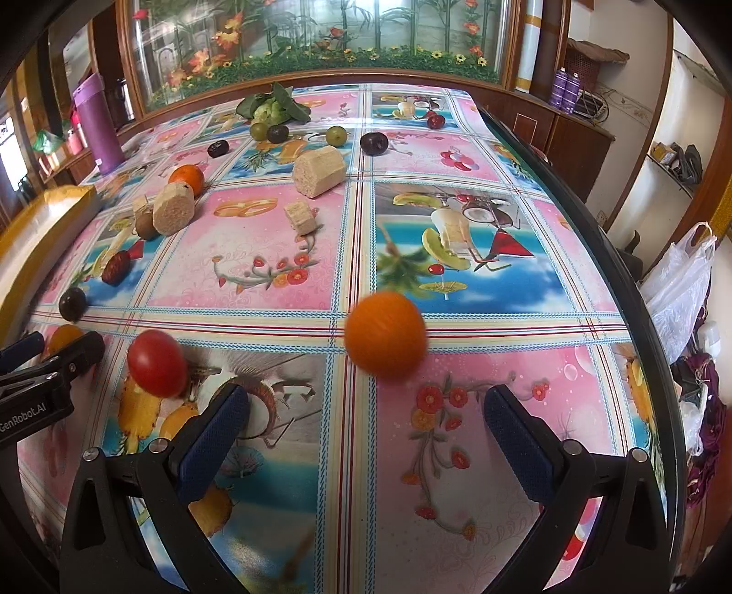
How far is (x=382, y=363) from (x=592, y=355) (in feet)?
0.407

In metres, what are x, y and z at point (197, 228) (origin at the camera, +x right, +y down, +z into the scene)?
(-0.127, -0.059, 0.183)

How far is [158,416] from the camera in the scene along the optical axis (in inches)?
4.00

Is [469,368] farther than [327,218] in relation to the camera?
No

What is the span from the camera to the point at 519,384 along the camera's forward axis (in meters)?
0.114

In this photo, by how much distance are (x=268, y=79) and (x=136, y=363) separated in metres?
1.278

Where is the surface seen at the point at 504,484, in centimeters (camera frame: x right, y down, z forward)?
(5.7, 7.3, 8.7)

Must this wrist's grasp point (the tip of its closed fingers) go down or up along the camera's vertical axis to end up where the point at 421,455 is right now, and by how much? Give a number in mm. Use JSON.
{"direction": "down", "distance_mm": 23}

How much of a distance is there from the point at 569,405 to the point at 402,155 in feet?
0.827

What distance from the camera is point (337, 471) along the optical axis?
9.4 cm

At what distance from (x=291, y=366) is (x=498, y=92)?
136.0cm

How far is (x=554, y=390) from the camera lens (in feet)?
0.361

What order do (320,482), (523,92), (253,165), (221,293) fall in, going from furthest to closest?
(523,92) → (253,165) → (221,293) → (320,482)

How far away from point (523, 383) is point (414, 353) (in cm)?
5.9

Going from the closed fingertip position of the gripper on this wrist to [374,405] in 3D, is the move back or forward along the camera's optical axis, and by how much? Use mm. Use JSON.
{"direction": "back", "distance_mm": 19}

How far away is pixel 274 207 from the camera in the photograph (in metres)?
0.194

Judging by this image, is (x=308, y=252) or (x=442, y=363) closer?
(x=442, y=363)

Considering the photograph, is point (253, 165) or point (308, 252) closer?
point (308, 252)

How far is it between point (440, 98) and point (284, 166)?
317 mm

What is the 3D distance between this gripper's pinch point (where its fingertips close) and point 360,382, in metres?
0.013

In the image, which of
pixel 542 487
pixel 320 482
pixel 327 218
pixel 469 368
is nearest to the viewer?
pixel 542 487

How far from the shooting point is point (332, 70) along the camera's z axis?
85.9 cm

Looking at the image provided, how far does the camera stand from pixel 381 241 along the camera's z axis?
6.69 inches

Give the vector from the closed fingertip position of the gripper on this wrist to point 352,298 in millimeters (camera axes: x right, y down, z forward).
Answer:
(-7, -40, 15)

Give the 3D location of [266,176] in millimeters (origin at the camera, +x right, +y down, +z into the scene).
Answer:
(-88, -116, 224)

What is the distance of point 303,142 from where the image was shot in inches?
10.82

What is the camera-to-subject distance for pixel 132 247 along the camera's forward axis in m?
0.176
